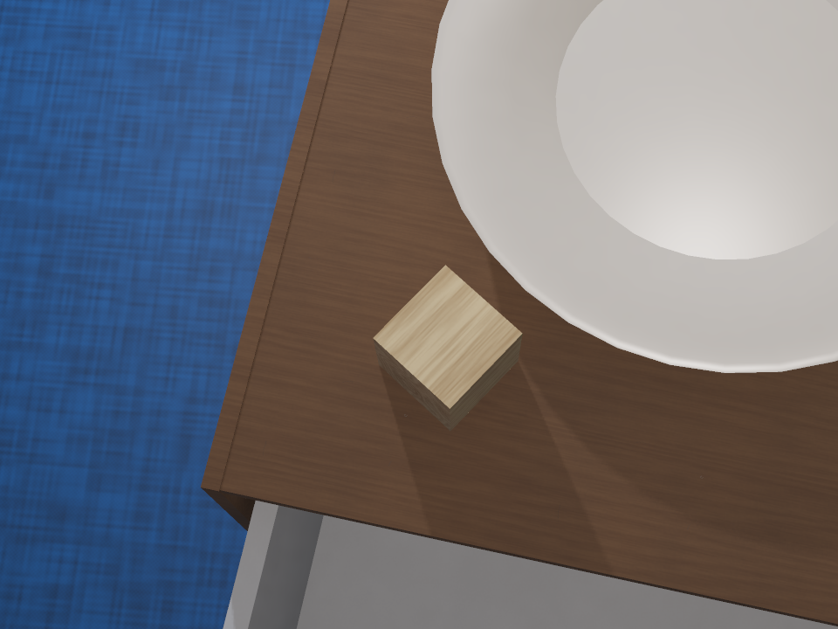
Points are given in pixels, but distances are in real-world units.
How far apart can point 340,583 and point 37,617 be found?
0.811 ft

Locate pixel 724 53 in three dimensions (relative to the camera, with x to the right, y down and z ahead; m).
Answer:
(0.102, -0.087, 0.458)

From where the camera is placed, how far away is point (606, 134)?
45.1cm

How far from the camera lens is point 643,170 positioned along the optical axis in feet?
1.465

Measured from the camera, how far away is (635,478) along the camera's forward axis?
0.421m

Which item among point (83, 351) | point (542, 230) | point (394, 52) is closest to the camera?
point (542, 230)

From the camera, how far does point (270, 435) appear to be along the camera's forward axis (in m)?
0.428

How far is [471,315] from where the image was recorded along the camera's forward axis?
405mm

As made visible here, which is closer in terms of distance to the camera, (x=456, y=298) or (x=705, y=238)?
(x=456, y=298)

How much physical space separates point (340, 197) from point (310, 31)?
0.411 metres

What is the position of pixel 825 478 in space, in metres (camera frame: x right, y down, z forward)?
(0.125, 0.050, 0.420)

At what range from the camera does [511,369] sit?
43.2cm

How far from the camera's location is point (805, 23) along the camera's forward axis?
46.0 centimetres

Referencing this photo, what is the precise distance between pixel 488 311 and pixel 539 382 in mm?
38

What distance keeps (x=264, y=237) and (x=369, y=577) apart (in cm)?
28.4

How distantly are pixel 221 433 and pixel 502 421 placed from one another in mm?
88

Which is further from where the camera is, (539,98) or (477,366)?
(539,98)

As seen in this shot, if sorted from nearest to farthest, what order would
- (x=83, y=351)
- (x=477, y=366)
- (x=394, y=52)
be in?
(x=477, y=366) < (x=394, y=52) < (x=83, y=351)

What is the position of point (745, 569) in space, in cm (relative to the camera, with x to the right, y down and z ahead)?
(9.8, 7.7, 41.2)

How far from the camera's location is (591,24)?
0.462 meters

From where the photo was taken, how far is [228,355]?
77.9 cm

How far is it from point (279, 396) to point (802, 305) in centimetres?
16.5
